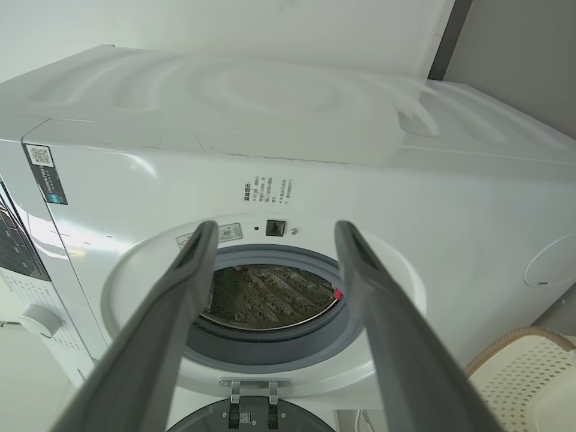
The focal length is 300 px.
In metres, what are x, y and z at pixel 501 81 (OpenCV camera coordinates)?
(0.459, -0.290, 0.642)

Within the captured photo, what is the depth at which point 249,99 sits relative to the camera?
1.386 ft

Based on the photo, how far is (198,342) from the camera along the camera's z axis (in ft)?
1.785

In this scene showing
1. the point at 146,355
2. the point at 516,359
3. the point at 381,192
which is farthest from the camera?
the point at 516,359

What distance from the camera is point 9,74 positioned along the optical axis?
2.282 feet

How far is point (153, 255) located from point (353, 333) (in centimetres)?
35.2

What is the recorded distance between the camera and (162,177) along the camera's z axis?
0.282m

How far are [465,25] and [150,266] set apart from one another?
0.920 meters

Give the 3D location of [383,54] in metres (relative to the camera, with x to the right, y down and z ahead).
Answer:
(0.255, -0.434, 0.796)

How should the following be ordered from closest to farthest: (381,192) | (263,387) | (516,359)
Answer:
(381,192) → (516,359) → (263,387)

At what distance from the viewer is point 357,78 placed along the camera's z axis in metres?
0.657

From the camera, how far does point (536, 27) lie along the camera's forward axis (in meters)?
0.559

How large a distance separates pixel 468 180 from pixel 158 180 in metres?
0.316

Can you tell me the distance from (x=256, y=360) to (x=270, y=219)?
36.9 centimetres

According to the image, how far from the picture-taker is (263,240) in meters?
0.369

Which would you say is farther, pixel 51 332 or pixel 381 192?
pixel 51 332

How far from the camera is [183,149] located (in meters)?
0.273

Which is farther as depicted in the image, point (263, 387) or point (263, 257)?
point (263, 387)

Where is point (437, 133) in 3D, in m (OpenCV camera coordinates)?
(0.199, -0.111, 0.402)

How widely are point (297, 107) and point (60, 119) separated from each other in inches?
11.15

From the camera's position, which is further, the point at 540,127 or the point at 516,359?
the point at 540,127

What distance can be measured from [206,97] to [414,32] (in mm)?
652

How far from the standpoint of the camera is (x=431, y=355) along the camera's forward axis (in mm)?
65
